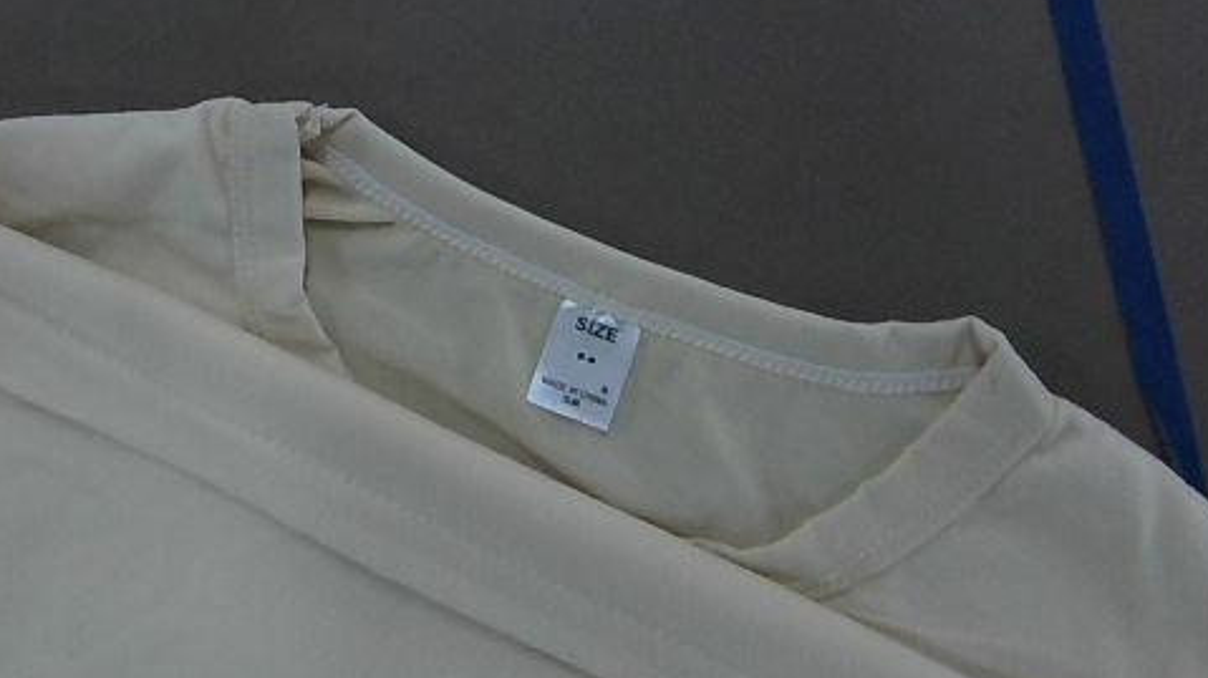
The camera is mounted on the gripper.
To pick up the small white neck label at column 591, row 346, how wide is it across in mm? 21 mm.
